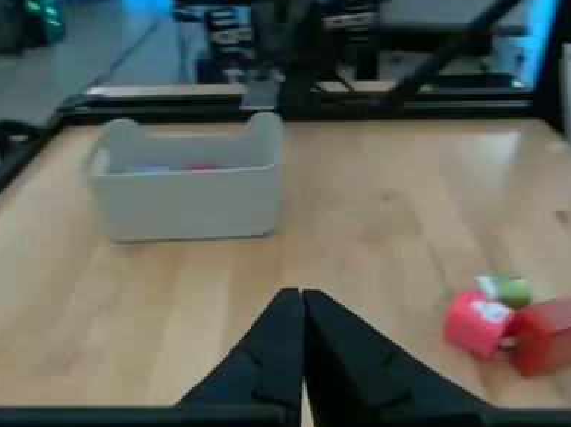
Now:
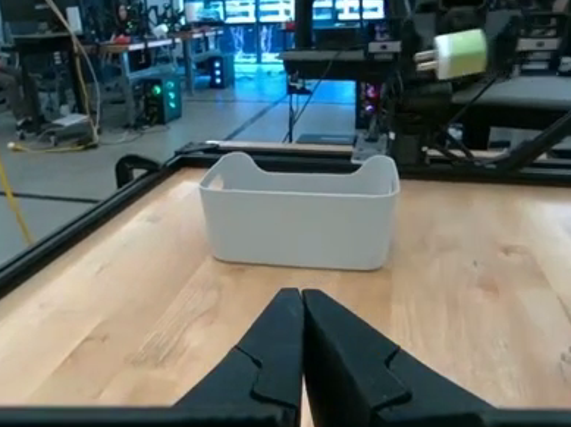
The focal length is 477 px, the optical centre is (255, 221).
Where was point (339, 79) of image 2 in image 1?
[229, 5]
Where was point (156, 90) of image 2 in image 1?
[30, 6]
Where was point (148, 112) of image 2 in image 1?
[27, 32]
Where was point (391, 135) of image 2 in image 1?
[280, 77]
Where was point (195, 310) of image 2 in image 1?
[96, 302]
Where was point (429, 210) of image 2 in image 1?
[319, 157]
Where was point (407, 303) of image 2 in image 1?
[298, 266]
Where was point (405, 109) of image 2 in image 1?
[292, 51]
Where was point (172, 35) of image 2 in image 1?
out of view
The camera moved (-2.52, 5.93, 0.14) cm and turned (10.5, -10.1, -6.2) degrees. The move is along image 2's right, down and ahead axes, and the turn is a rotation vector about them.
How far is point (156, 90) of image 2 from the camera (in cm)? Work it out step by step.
Same point in image 1: (30, 6)
Lens distortion: small
With the camera's turn undone = (30, 6) rotated by (-10.5, 10.1, 6.2) degrees = (153, 98)
Shift in y = 98 - 90 = 8 px, too small to triangulate
Depth: about 439.6 cm
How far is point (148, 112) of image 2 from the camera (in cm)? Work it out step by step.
Same point in image 1: (27, 32)
Lens distortion: small
With the camera's turn undone = (27, 32) rotated by (-10.5, 10.1, 6.2) degrees = (147, 119)
Shift in y = 119 - 112 = 7 px, too small to triangulate
Depth: about 447.4 cm
